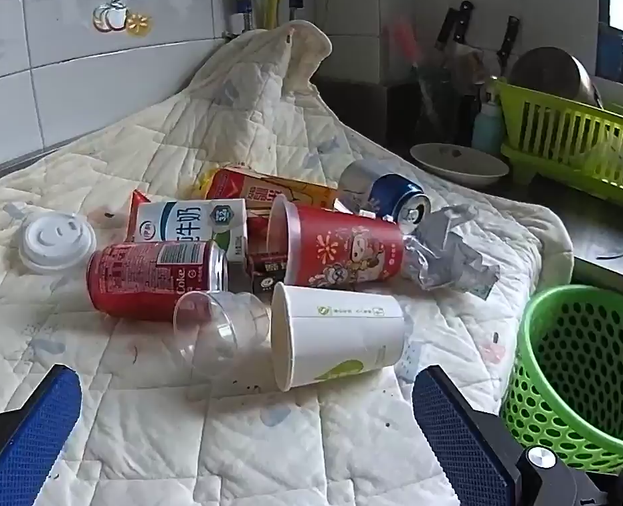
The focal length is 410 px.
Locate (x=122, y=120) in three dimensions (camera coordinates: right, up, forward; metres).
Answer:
(-0.263, 0.191, 0.520)

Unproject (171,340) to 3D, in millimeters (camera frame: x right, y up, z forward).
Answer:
(-112, -72, 318)

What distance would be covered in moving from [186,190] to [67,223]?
17.7 cm

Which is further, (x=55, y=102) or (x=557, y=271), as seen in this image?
(x=557, y=271)

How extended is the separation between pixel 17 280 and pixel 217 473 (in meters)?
0.322

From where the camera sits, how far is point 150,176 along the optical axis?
0.532 metres

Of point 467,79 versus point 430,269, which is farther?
point 467,79

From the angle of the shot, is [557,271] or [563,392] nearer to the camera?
[557,271]

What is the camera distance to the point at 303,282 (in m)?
0.354

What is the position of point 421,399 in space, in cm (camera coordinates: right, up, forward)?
(3.2, -4.1, 10.9)

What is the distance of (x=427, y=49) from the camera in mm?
947

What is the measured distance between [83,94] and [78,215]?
166 mm

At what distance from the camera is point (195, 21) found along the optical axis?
573 mm

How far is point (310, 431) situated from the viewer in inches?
9.98

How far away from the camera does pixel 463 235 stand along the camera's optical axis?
0.492 m

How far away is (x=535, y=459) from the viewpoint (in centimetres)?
6.9

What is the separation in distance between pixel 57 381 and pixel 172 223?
0.305 m

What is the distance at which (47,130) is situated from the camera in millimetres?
429

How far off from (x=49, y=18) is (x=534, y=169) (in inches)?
31.26

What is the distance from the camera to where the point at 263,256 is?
1.259 feet

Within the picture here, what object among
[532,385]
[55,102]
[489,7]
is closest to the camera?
[532,385]

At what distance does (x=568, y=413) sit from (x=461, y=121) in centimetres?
72.5

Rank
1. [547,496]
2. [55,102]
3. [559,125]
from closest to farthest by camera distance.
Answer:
[547,496], [55,102], [559,125]
